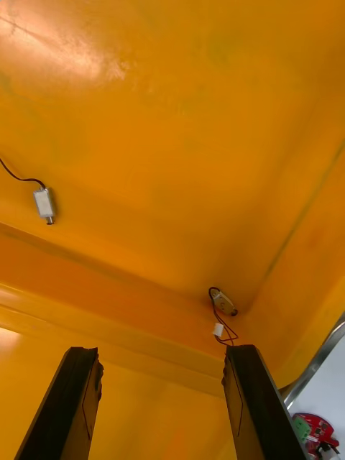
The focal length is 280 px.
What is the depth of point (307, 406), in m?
0.29
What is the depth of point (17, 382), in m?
0.26
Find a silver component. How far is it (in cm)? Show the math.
Pixel: (43, 200)
Edges: (41, 187), (47, 224)
Apparent size = sqrt((47 - 41)**2 + (224 - 187)**2) = 37 px
True size ~ 2.8 cm
Depth = focal length * true size / apparent size = 280 * 2.8 / 37 = 21.2 cm
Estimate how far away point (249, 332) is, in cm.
23.8
